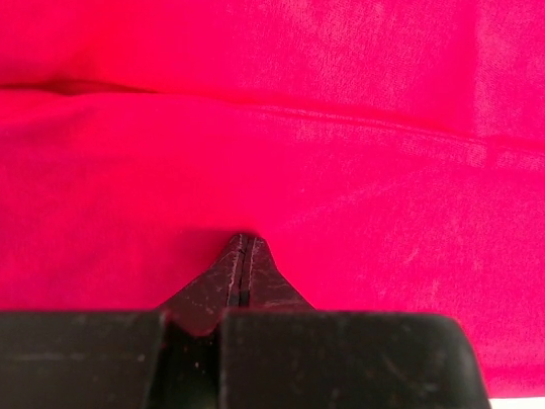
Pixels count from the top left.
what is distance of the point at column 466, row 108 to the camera About 5.9 inches
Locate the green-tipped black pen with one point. Not in this picture
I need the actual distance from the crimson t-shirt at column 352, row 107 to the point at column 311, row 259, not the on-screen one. About 2.3 inches
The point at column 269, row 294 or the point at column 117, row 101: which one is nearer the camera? The point at column 269, row 294
